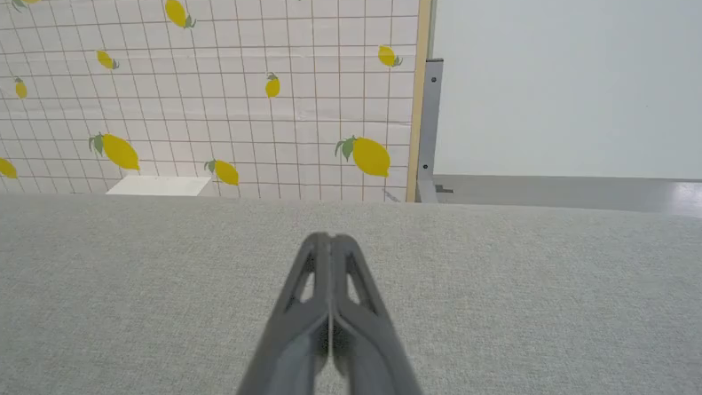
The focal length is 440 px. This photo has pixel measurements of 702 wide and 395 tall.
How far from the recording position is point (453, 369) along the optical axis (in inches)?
10.30

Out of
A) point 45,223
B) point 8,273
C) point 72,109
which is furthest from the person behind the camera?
point 72,109

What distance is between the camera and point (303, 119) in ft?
3.007

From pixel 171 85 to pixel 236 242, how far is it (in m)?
0.651

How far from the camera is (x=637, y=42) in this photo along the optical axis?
0.971 m

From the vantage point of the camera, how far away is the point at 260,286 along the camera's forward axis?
325 mm

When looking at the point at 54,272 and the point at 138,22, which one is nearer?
the point at 54,272

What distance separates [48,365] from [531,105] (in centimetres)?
104.6

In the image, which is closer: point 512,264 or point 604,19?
point 512,264

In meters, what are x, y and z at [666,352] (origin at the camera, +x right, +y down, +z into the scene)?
(0.192, 0.095, 0.278)

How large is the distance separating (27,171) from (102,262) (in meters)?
0.914

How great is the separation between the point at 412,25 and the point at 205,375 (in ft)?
2.392

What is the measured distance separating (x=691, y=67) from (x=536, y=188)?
0.400 m

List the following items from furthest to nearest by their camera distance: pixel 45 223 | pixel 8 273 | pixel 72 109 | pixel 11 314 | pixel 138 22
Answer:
pixel 72 109, pixel 138 22, pixel 45 223, pixel 8 273, pixel 11 314

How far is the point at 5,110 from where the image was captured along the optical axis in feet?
3.119

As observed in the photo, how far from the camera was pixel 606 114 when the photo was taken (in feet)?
3.442

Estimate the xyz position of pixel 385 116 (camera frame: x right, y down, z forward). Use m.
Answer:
(0.070, -0.163, 0.902)

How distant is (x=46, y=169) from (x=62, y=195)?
0.690 metres

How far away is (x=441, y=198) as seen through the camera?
45.50 inches

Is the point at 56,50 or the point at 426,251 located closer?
the point at 426,251

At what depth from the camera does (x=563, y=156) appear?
1105 millimetres

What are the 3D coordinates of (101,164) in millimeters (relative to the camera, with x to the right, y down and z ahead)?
(-594, -79, 1005)

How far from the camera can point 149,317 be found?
11.57 inches
